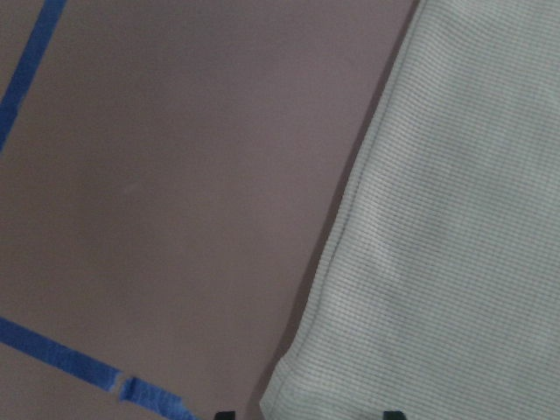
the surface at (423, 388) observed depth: 15.8cm
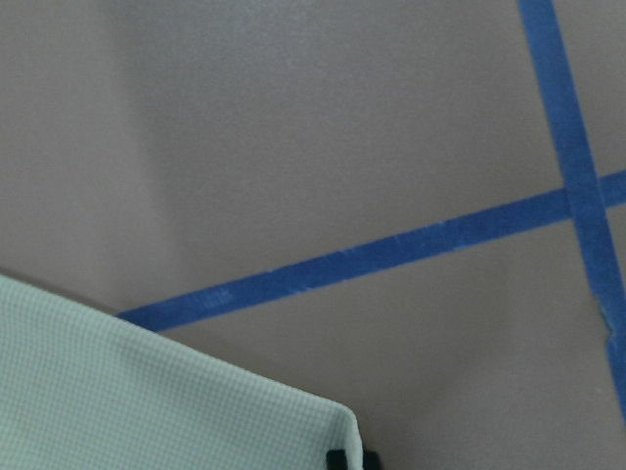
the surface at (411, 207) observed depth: 14.6cm
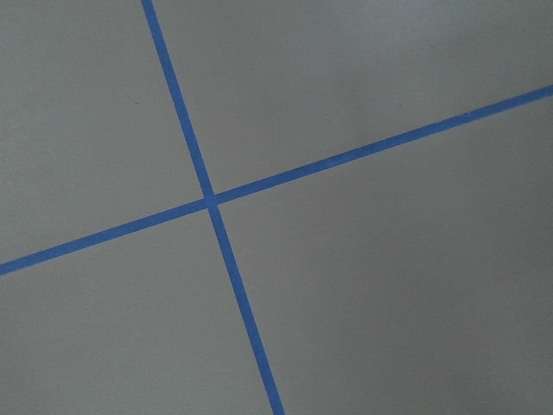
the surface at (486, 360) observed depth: 37.0cm
